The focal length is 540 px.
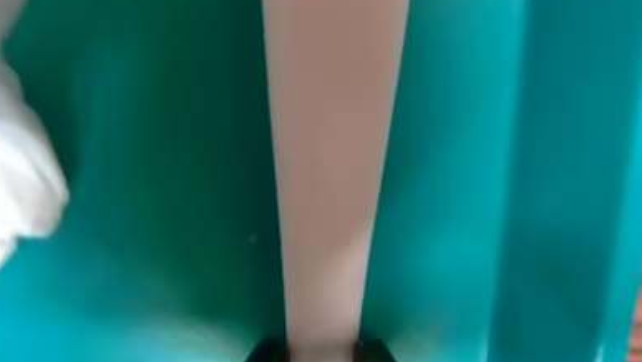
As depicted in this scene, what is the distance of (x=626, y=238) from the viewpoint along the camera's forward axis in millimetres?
75

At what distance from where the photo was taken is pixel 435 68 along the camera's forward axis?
3.19 inches

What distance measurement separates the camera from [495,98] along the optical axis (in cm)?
8.3

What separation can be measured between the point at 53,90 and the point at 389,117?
0.052 m

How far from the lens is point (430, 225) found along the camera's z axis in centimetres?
8.9

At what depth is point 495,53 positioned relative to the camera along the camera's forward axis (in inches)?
3.16

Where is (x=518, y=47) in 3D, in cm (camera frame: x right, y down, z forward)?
(3.0, -2.0, 8.0)

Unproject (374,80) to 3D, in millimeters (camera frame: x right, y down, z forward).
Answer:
(8, -15, 82)

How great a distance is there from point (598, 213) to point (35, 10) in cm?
8.7

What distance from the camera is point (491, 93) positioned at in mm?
82

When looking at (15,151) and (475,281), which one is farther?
(475,281)

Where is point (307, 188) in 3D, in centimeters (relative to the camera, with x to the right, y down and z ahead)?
(-0.2, 0.1, 8.7)

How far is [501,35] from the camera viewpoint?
7.9cm

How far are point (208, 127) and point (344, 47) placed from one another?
2.4cm

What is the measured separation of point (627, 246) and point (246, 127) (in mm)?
58

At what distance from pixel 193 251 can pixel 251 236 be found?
0.034 ft

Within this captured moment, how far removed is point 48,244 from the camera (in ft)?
0.295

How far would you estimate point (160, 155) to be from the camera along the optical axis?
85 mm

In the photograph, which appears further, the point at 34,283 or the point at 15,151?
the point at 34,283

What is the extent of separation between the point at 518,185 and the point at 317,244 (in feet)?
0.111
